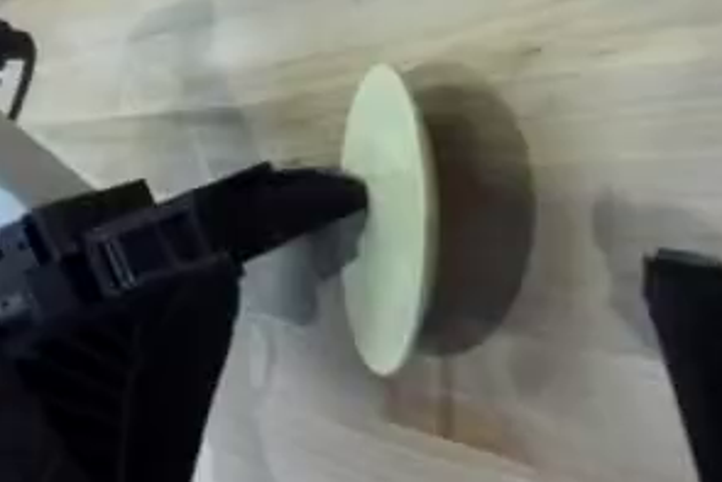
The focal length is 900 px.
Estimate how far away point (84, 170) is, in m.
0.606
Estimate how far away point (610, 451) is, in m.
0.290
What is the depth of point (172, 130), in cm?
51.0
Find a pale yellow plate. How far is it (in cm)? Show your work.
Pixel: (387, 277)
Edge pixels: (386, 67), (392, 372)
Size in pixels = √((392 − 386)² + (372 − 67)²) = 305 px
Actual size ≈ 11.1 cm
Depth = focal length × actual size ÷ size in pixels = 900 × 11.1 ÷ 305 = 32.8 cm
